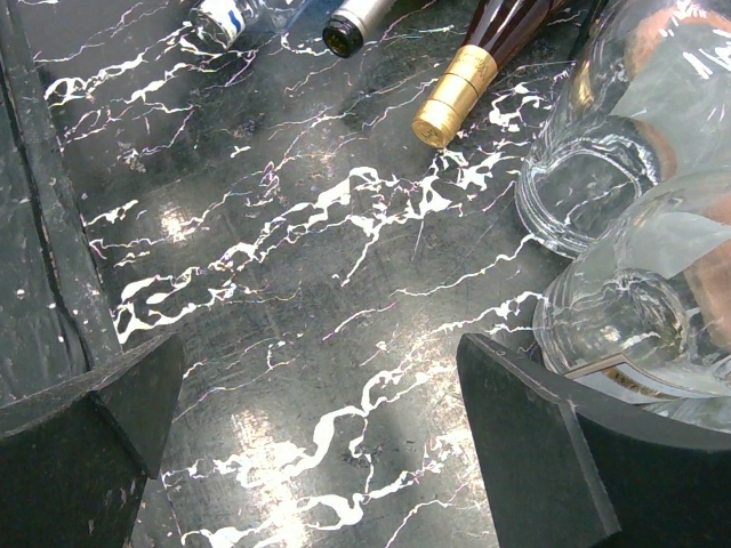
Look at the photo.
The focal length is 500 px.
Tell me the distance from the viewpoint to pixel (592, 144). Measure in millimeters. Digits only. 258
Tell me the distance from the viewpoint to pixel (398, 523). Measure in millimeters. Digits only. 292
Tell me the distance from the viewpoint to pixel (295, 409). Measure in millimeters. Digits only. 314
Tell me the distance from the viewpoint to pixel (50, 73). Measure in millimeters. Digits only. 407
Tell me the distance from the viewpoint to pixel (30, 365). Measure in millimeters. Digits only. 330
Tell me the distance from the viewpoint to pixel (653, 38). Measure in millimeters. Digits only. 218
